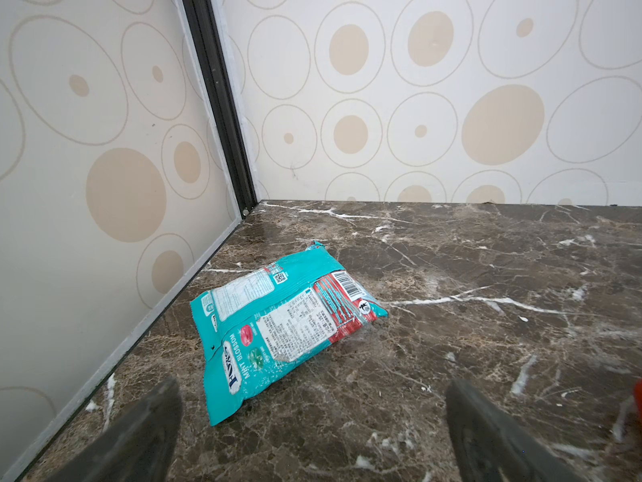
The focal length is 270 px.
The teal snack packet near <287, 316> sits 24.3cm from the camera.
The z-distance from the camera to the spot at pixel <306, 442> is 18.6cm.
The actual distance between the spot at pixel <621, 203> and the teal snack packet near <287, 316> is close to 52.5cm.
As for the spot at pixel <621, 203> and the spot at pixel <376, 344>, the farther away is the spot at pixel <621, 203>.
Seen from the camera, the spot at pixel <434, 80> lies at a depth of 39.7cm.
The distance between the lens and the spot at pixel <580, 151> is 40.0cm.
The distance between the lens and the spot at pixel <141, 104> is 33.3cm.
